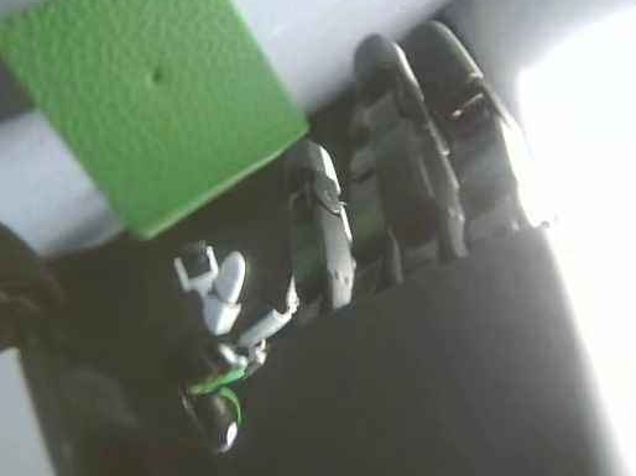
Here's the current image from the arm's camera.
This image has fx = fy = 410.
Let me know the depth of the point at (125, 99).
4.6 in
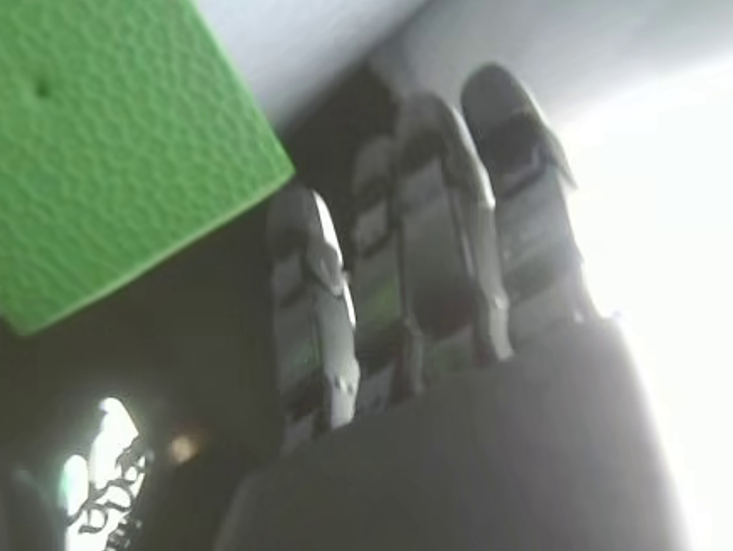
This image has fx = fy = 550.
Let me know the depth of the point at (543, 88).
14.7 in
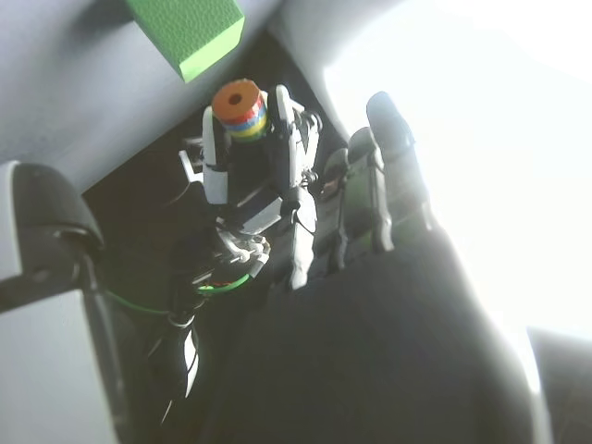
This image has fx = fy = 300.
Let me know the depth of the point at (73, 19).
7.8 in
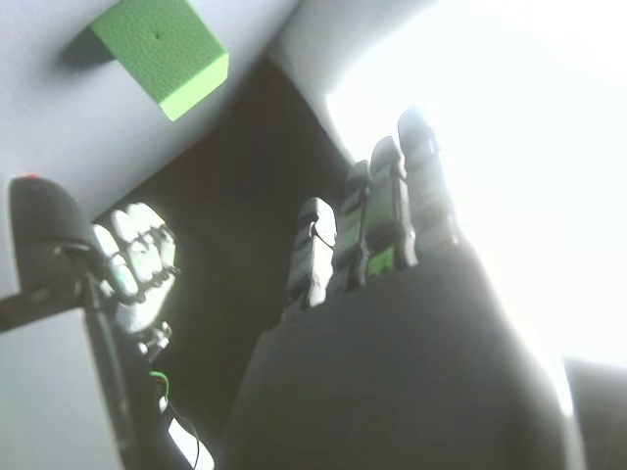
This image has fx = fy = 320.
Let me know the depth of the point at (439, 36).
15.5 in
